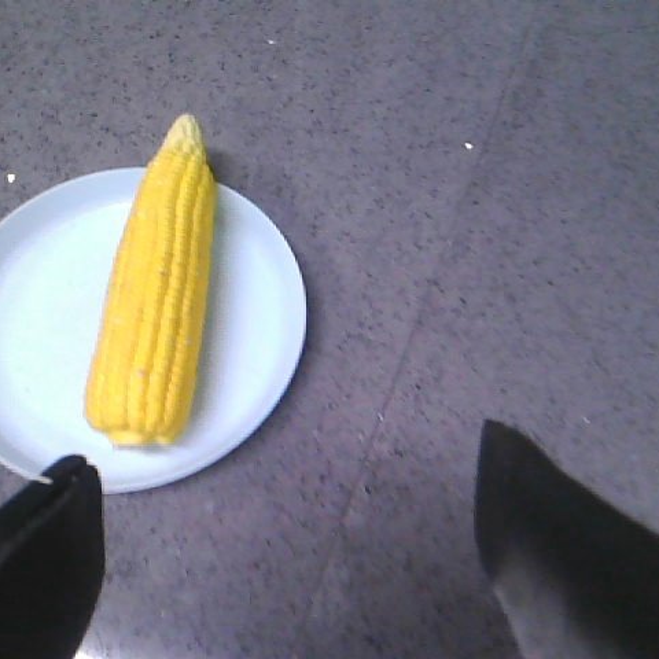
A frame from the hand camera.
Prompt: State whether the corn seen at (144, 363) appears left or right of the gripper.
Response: Confirmed: left.

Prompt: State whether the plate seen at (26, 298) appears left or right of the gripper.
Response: Confirmed: left.

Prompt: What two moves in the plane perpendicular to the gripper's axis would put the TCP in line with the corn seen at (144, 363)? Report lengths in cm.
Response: Move the gripper 6.5 cm left and 5.6 cm down.

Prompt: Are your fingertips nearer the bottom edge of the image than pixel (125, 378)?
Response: Yes.

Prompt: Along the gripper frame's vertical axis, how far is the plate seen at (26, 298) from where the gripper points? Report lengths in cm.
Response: Go 5.1 cm down.

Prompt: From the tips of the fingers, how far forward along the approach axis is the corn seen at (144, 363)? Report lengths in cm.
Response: That'd be 17.7 cm.

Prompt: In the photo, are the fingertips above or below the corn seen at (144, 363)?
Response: The fingertips appear below the corn seen at (144, 363) in the photo.

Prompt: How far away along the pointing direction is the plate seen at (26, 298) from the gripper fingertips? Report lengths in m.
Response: That'd be 0.250 m.

